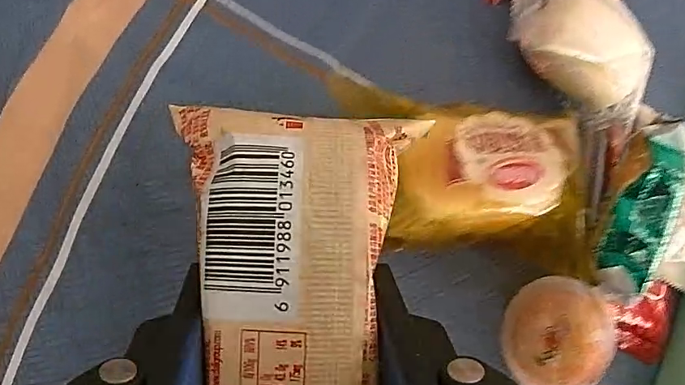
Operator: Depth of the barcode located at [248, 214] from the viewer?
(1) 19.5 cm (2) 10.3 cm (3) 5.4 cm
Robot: (2) 10.3 cm
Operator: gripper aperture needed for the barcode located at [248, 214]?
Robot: 1.9 cm
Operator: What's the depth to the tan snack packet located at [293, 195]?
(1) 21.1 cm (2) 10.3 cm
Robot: (2) 10.3 cm
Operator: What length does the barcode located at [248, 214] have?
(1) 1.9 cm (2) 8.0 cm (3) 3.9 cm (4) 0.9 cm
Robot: (3) 3.9 cm
